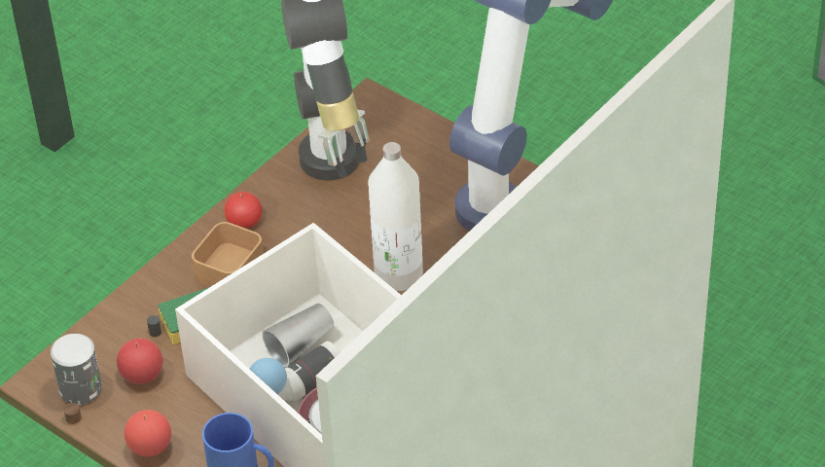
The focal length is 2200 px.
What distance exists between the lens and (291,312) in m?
3.912

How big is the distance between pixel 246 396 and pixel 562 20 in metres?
2.300

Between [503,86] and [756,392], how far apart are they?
4.181 feet

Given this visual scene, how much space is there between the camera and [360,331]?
387.6 cm

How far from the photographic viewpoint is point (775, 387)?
480.5cm

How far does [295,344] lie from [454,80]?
1877mm

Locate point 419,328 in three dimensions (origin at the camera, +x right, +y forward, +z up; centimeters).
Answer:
(1.1, 318.0, -13.7)

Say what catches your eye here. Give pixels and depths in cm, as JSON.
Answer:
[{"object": "bottle", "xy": [396, 220], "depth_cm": 381.6}]

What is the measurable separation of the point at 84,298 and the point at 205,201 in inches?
15.80

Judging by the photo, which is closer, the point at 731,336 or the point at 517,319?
the point at 517,319

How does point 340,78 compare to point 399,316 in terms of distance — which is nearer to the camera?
point 399,316

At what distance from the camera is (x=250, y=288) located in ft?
12.453

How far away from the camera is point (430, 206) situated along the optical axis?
13.423ft

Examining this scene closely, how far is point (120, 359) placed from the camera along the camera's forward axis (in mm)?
3775

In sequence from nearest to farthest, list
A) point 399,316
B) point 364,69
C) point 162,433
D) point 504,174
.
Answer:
point 399,316
point 162,433
point 504,174
point 364,69

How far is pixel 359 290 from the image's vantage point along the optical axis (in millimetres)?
3802

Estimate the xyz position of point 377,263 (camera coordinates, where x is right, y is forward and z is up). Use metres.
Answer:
(-0.061, 3.917, -0.053)

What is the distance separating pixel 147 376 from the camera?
377.3cm
